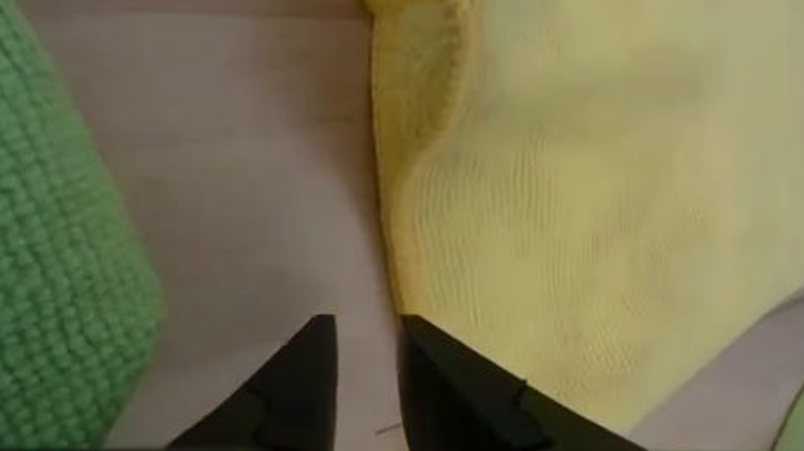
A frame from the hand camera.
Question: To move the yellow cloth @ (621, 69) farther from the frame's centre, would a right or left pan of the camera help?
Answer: Left

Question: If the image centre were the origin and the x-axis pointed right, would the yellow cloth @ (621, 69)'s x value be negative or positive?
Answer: Positive

